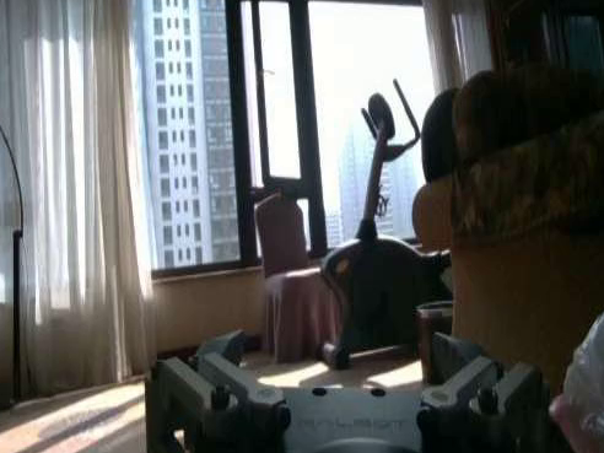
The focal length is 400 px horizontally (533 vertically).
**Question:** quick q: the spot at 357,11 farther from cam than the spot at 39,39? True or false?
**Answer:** True.

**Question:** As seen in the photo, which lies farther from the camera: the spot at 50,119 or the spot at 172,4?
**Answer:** The more distant is the spot at 172,4.

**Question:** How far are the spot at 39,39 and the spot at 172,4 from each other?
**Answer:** 0.98 m

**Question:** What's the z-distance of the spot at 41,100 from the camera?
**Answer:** It's 2.83 m away.

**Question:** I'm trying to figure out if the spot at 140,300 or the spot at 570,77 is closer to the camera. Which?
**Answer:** The spot at 570,77, I think.

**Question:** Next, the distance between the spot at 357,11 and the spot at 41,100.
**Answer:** Somewhere around 2.66 m.

